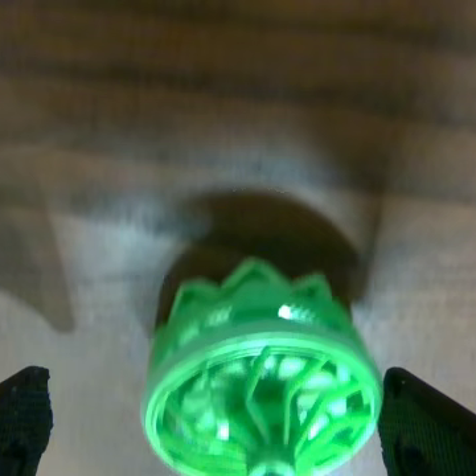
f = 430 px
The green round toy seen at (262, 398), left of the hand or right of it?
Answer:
right
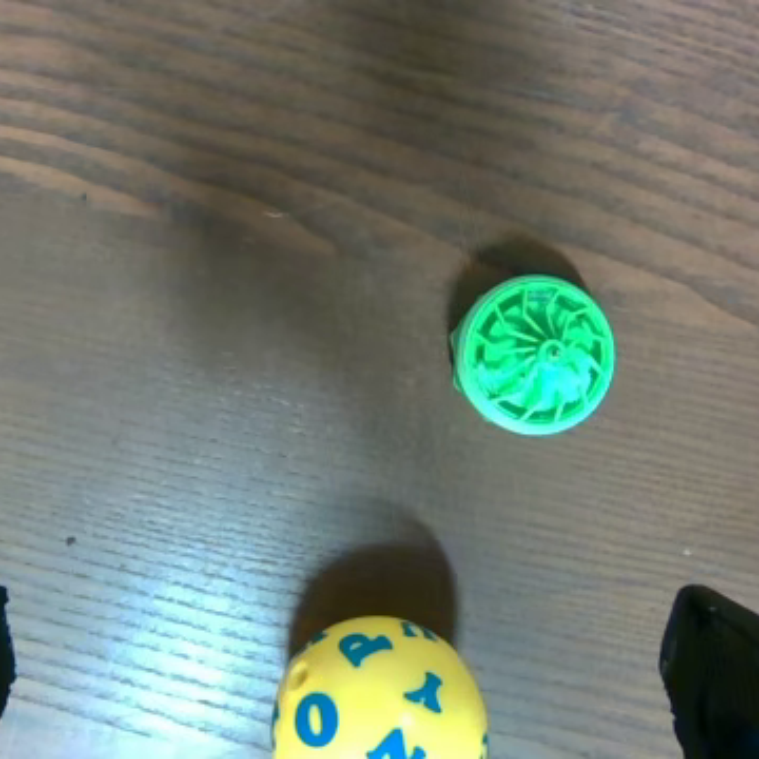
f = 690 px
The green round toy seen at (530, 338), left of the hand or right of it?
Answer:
right
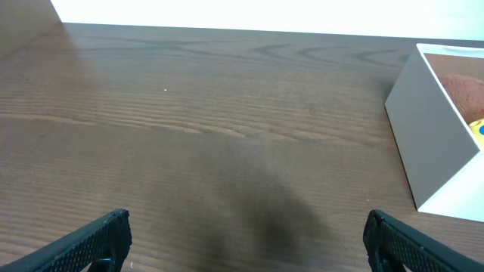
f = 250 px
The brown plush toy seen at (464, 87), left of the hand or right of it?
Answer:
right
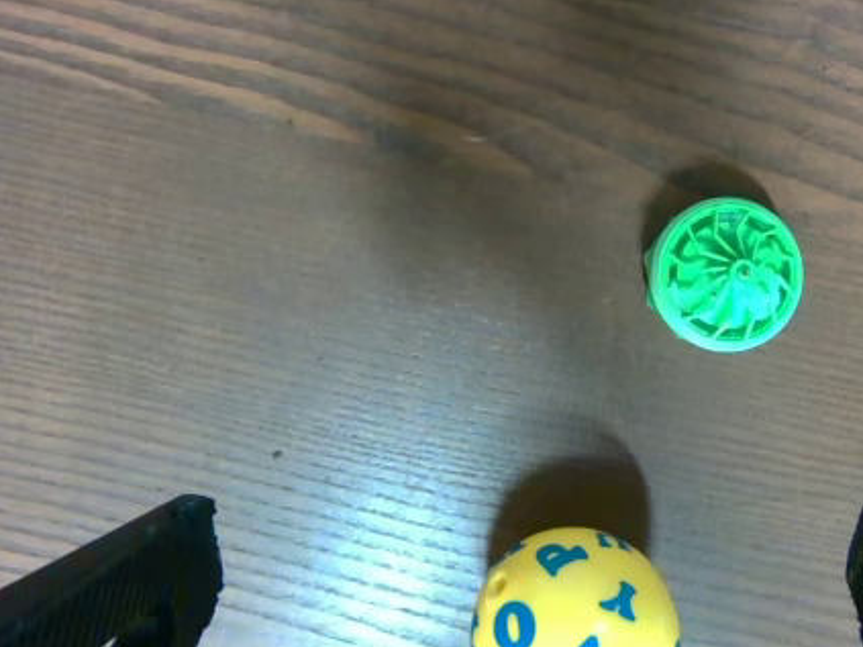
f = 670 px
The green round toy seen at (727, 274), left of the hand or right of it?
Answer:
right
